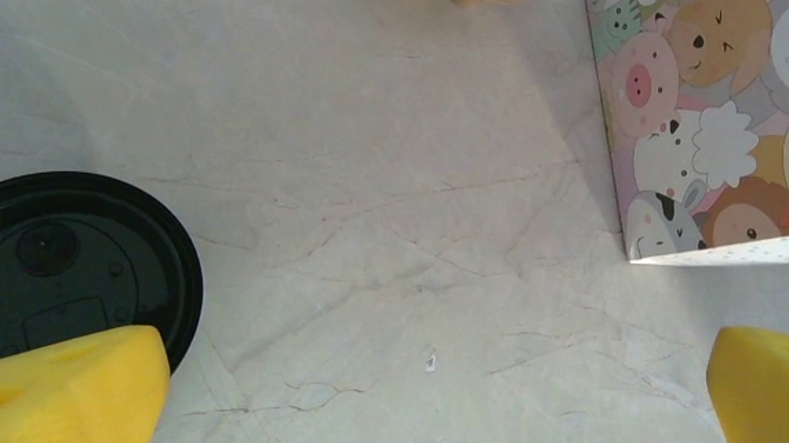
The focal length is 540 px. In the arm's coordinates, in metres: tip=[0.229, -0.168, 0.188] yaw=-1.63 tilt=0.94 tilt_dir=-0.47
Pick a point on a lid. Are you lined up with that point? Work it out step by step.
Lid: pixel (97, 257)
Going straight down, the gripper lands at: (246, 364)
Offset right in the image ≈ -0.062 m
Offset up in the image ≈ 0.037 m
Image right, in the arm's axes = (cos(yaw), sin(yaw)) = (cos(-1.63), sin(-1.63)) = (-0.059, -0.998)
Image up, in the arm's axes = (-sin(yaw), cos(yaw)) = (0.998, -0.059)
Move = offset right × image right + offset up × image up = -0.062 × (-0.059, -0.998) + 0.037 × (0.998, -0.059) = (0.041, 0.060) m
Target = tip + move = (0.229, -0.168) + (0.041, 0.060) = (0.270, -0.108) m
Length of the move = √(0.041² + 0.060²) = 0.073 m
Lined up (within 0.02 m)? 0.073 ≥ 0.02, so no
